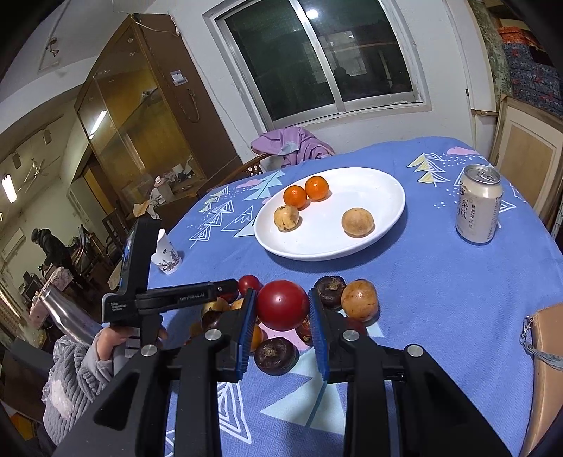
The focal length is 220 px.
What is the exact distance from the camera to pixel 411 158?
415 millimetres

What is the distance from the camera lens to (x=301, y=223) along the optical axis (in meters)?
0.38

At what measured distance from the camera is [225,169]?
4.520 feet

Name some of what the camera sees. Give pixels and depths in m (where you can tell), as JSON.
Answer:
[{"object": "red fruit", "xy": [282, 305], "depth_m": 0.111}, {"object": "can", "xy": [479, 204]}]

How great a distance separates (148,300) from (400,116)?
142.9 cm

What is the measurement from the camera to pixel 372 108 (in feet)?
3.64

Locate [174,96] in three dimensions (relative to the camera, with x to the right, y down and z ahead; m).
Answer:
(-0.639, -0.842, 0.952)

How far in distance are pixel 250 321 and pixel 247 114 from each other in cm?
151.9

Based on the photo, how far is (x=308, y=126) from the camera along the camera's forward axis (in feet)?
4.19

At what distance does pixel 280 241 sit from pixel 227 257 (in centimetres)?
11.2

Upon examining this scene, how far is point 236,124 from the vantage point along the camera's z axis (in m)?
1.37

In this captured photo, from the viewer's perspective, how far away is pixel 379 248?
276 mm

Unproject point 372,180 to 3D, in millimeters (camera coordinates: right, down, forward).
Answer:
(169, -112, 373)

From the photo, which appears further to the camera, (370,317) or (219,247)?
(219,247)

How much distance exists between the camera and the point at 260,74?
1.21 meters

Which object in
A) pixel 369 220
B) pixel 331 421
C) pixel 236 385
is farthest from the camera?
pixel 369 220

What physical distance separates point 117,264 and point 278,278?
216.5 centimetres

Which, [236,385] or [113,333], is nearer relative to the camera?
[113,333]
